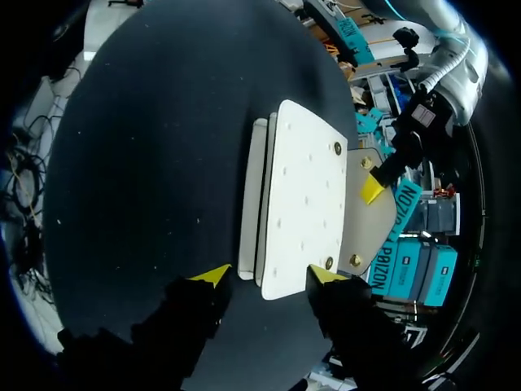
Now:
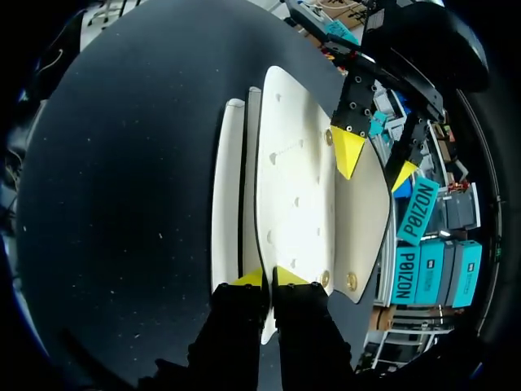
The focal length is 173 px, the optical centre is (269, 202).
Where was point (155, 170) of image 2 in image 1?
[198, 170]
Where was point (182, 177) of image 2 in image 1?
[219, 176]
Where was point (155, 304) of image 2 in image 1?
[193, 275]
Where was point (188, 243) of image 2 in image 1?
[221, 227]
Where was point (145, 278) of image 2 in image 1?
[188, 255]
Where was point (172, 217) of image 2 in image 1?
[210, 208]
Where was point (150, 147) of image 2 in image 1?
[193, 150]
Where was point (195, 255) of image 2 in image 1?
[225, 235]
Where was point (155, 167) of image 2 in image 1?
[198, 167]
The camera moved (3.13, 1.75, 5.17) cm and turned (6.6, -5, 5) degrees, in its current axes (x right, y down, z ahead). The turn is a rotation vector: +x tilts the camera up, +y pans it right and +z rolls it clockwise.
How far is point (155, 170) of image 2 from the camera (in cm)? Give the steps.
Match in image 1: (198, 170)
Lens distortion: too large to triangulate
Depth ≈ 10.9 cm
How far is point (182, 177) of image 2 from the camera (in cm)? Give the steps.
Match in image 1: (219, 176)
Lens distortion: too large to triangulate
Depth ≈ 12.4 cm
